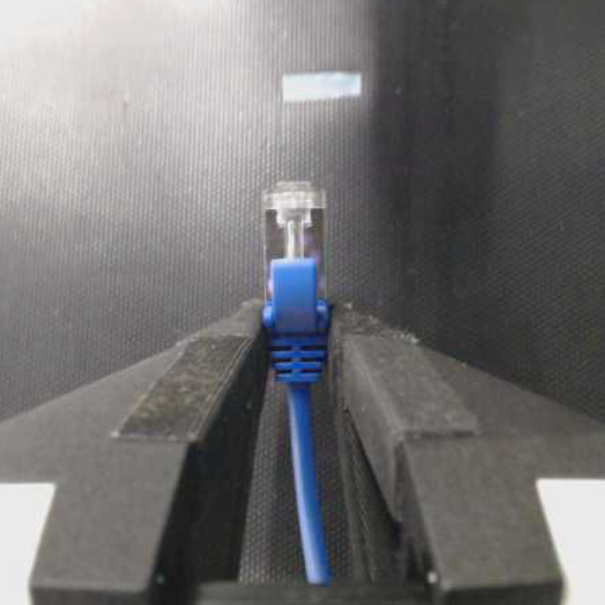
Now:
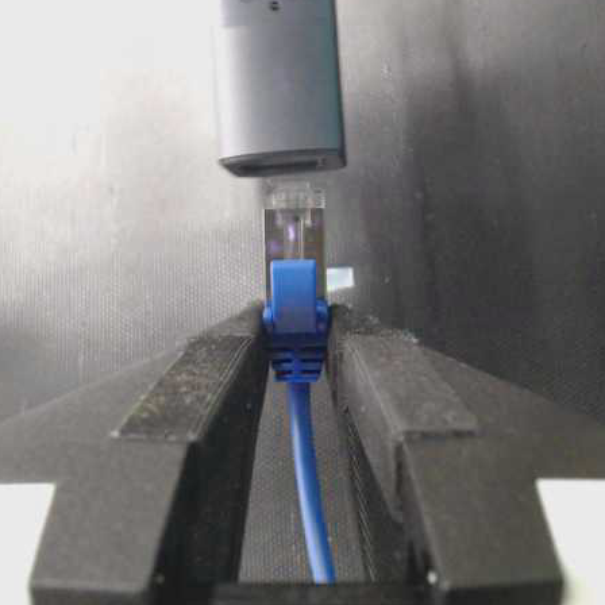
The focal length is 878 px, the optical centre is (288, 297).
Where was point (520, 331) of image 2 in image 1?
[540, 154]
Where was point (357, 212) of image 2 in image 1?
[372, 11]
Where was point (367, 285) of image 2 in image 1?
[377, 92]
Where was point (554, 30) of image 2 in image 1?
out of view
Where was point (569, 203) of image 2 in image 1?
out of view
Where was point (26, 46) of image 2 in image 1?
out of view
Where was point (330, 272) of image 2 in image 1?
[336, 74]
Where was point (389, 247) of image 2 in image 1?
[404, 52]
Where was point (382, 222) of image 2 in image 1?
[399, 24]
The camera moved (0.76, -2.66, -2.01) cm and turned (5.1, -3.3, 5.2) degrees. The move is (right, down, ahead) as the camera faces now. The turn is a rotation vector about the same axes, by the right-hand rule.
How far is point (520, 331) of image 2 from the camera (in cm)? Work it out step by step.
Same point in image 1: (540, 154)
Lens distortion: small
With the camera's turn undone = (540, 154) rotated by (-5.1, 3.3, -5.2) degrees = (582, 207)
Disparity in y = 207 - 331 = -124 px
Pixels from centre = 207 - 297 = -90 px
Depth = (focal length × move down - pixels from centre × move ahead) / disparity = (878 × (-2.66) - (-90) × (-2.01)) / (-124) = (-2335.48 - 180.9) / (-124) = -2516.38 / (-124) = 20.3 cm
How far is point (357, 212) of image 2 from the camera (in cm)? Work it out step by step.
Same point in image 1: (372, 11)
Lens distortion: small
With the camera's turn undone = (372, 11) rotated by (-5.1, 3.3, -5.2) degrees = (398, 85)
Disparity in y = 85 - 212 = -127 px
Pixels from centre = 85 - 297 = -212 px
Depth = (focal length × move down - pixels from centre × move ahead) / disparity = (878 × (-2.66) - (-212) × (-2.01)) / (-127) = (-2335.48 - 426.12) / (-127) = -2761.6 / (-127) = 21.7 cm
